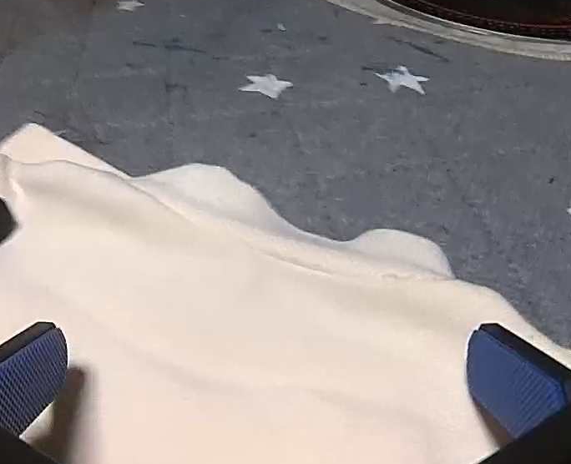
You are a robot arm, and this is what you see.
Prompt: camera-to-spot at pixel (43, 90) minus camera-to-spot at pixel (11, 262)? I need it in cm.
Response: 11.8

Prompt: Now find how far the spot at pixel (45, 257) is from the spot at pixel (35, 284). I need it in cm.
Response: 1.0

Prompt: Please compare the spot at pixel (182, 7) and the spot at pixel (45, 257) and say which is nearer to the camera.
Response: spot at pixel (45, 257)

Prompt: If I drew a straight line from the spot at pixel (46, 291) to the spot at pixel (11, 262), how long would it be? I need it in cm.
Response: 2.0

Prompt: Can you tell how far the spot at pixel (35, 284) is from the camera? I need it in cm.
Response: 18.5

Prompt: Is the spot at pixel (184, 395) nearer than 10 cm to the camera or not? Yes or no?
Response: no

